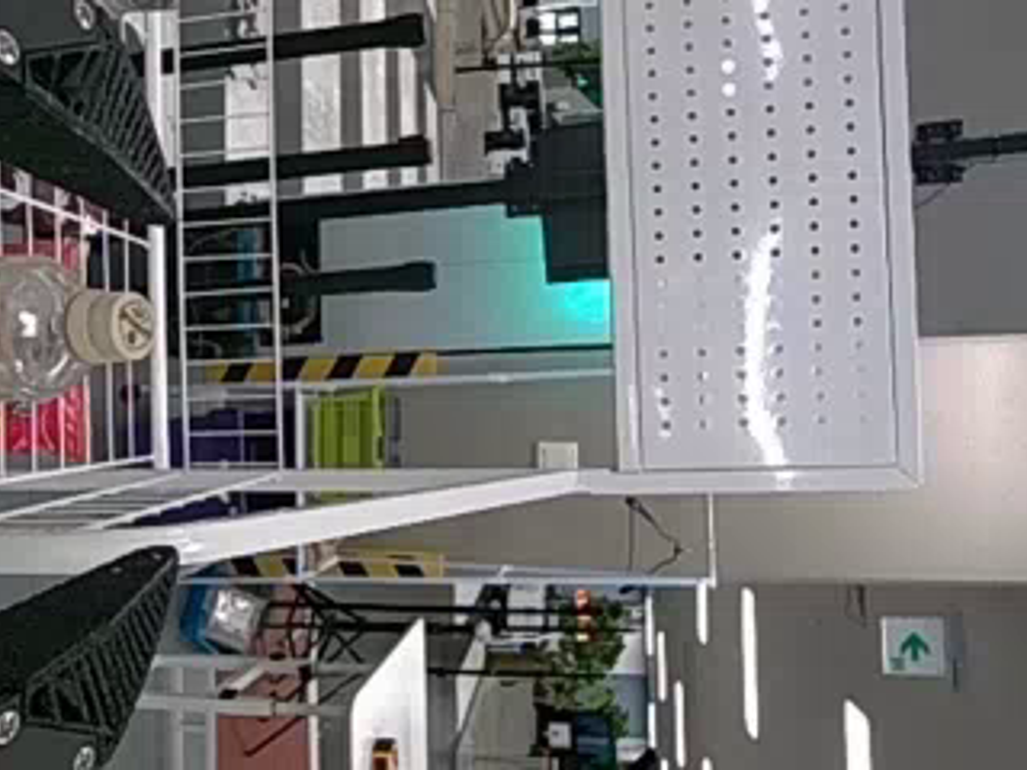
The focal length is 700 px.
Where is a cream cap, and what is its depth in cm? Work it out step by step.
Location: (110, 325)
Endpoints: (110, 293), (110, 360)
Span in the image = 360 - 293 = 67 px
True span ≈ 2.8 cm
Depth = focal length * true span / span in the image = 700 * 2.8 / 67 = 29.3 cm
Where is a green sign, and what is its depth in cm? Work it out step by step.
Location: (913, 646)
Endpoints: (914, 617), (914, 675)
Span in the image = 675 - 617 = 58 px
True span ≈ 22.4 cm
Depth = focal length * true span / span in the image = 700 * 22.4 / 58 = 270.3 cm
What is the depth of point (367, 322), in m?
2.238
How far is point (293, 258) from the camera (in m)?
2.235
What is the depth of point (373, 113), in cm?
437.6
